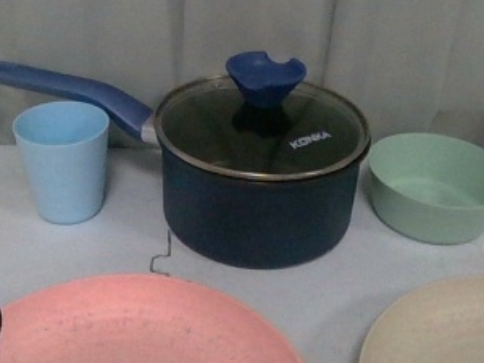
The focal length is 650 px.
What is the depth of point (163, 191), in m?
0.54
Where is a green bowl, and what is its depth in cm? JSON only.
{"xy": [439, 187], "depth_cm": 59.8}
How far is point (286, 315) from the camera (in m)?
0.46
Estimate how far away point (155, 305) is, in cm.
44.4
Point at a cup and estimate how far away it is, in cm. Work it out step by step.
Position in the image: (58, 123)
Endpoints: (61, 102), (61, 223)
Span in the image = 223 - 102 = 121 px
Physical span ≈ 10.3 cm
Distance from the camera = focal length × physical span / span in the image = 650 × 10.3 / 121 = 55.3 cm
